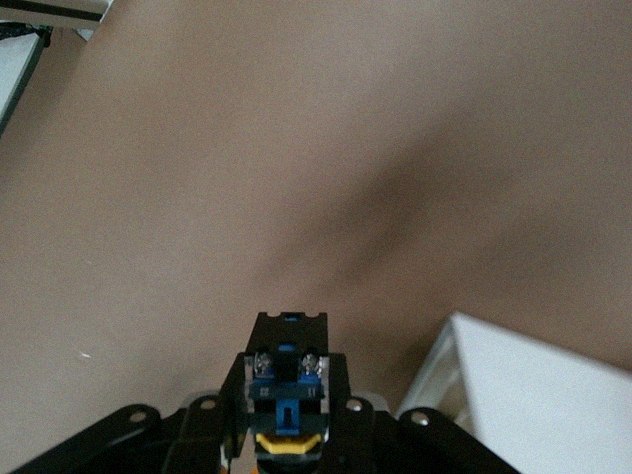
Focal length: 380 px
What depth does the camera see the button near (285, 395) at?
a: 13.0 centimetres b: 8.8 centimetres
a: 13.0 centimetres
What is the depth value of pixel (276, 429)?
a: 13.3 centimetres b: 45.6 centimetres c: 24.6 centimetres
a: 13.3 centimetres
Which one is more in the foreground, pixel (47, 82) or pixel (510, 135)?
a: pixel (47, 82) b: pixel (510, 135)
b: pixel (510, 135)
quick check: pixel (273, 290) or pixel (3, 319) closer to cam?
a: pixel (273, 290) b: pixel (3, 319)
a: pixel (273, 290)
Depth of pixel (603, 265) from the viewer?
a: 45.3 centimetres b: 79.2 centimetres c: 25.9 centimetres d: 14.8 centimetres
a: 45.3 centimetres
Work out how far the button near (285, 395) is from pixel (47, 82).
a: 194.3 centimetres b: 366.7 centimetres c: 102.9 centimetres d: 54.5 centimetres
d: 54.5 centimetres
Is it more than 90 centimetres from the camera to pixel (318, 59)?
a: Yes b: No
b: No
